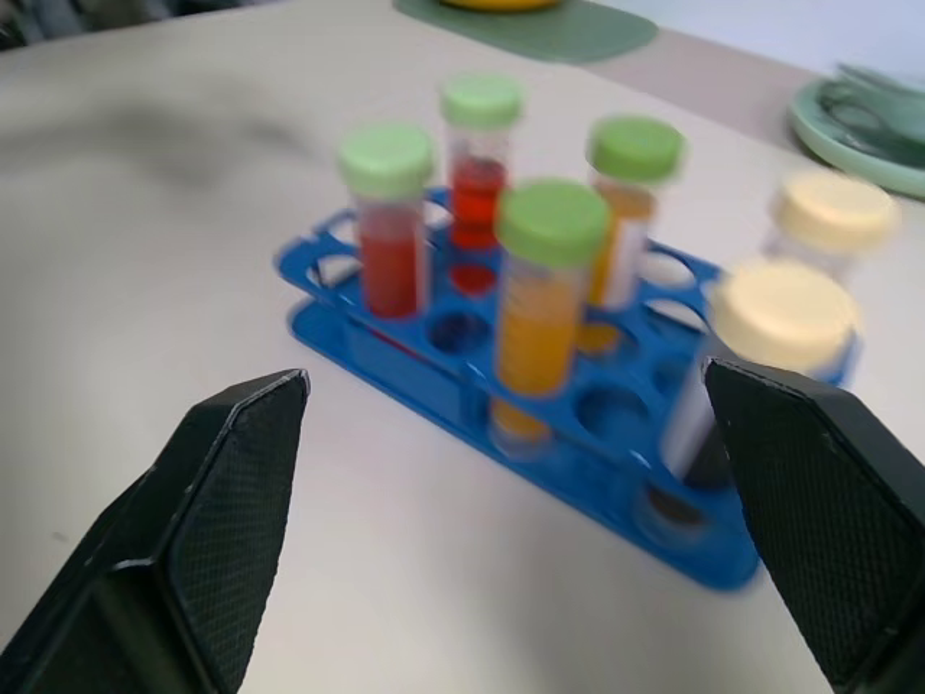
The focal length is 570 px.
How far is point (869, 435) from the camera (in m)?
0.07
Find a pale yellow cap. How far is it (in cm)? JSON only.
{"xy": [785, 317], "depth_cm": 13.9}
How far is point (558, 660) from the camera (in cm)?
18.8
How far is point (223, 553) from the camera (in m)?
0.07
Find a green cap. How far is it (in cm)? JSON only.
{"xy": [554, 223], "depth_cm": 16.9}
